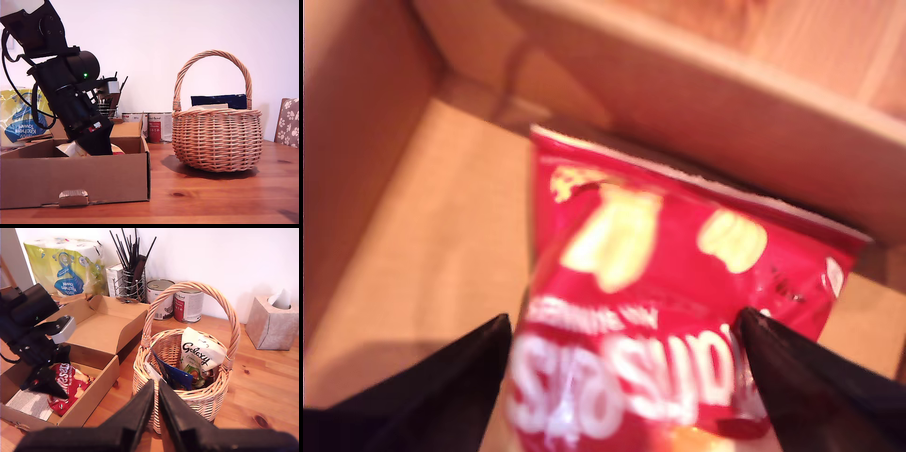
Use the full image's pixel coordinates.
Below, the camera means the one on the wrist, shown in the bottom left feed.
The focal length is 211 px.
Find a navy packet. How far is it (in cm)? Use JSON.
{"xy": [171, 372], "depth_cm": 35.7}
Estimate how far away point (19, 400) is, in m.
0.471
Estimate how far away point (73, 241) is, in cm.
86.9
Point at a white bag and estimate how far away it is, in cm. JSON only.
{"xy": [199, 354], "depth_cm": 43.8}
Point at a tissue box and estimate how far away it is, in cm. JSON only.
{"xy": [271, 321], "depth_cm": 58.8}
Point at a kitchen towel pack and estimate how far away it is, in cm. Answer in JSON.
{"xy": [65, 267], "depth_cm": 82.7}
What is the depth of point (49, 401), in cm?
43.0
